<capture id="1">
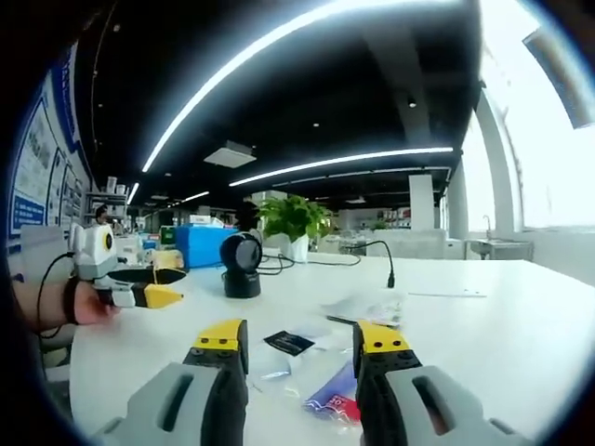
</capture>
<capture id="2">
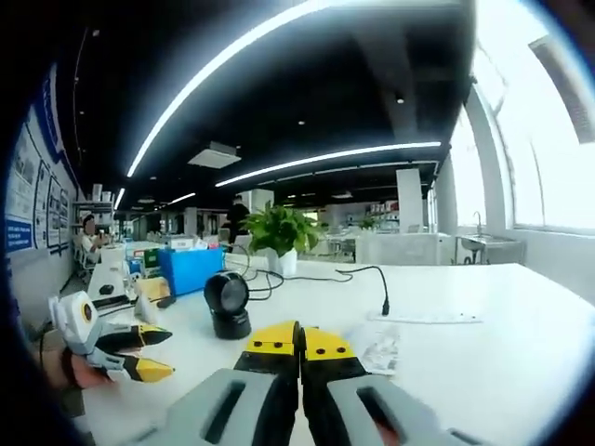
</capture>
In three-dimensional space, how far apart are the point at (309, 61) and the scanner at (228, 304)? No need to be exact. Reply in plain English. The actual distance between the point at (309, 61) and the scanner at (228, 304) is close to 8 ft.
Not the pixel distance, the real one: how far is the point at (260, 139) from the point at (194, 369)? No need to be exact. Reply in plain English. From the point at (260, 139) to the point at (194, 369) it is 13 ft.
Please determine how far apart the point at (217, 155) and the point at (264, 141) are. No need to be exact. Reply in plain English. Measured point to point, the point at (217, 155) and the point at (264, 141) are 3 ft apart.
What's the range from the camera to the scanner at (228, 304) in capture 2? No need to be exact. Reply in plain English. The scanner at (228, 304) in capture 2 has a depth from the camera of 1 ft.
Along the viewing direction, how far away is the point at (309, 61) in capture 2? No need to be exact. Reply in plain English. The point at (309, 61) in capture 2 sits 5 ft from the camera.
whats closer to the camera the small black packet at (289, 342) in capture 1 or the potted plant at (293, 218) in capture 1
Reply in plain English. Between the small black packet at (289, 342) in capture 1 and the potted plant at (293, 218) in capture 1, the one closer to the camera is the small black packet.
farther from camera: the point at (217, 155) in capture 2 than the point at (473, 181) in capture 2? Yes
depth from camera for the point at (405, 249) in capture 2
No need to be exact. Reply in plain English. The estimated depth of the point at (405, 249) in capture 2 from the camera is 3 ft.
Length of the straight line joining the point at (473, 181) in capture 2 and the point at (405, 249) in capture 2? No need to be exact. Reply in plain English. Between the point at (473, 181) in capture 2 and the point at (405, 249) in capture 2, the distance is 8 ft.
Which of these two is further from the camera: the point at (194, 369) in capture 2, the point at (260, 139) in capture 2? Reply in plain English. Given the point at (194, 369) in capture 2 and the point at (260, 139) in capture 2, the farther one from the lens is the point at (260, 139) in capture 2.
